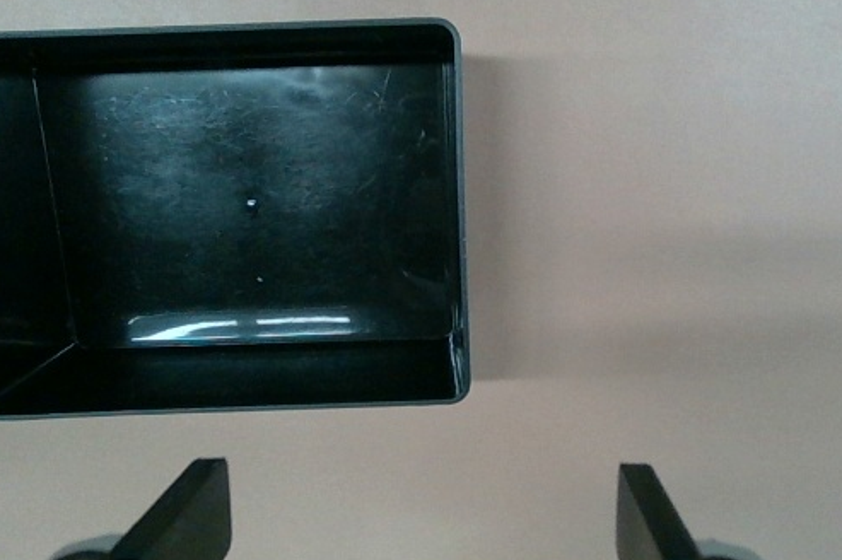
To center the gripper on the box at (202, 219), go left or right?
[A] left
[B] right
[A]
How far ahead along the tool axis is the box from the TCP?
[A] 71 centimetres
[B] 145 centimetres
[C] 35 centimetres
[C]
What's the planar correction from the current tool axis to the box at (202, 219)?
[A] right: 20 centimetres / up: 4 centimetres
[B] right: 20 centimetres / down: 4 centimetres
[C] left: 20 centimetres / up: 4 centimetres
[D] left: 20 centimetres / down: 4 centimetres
[C]
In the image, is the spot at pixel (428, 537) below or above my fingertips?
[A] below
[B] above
[A]
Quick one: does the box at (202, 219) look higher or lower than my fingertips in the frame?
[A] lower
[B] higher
[B]
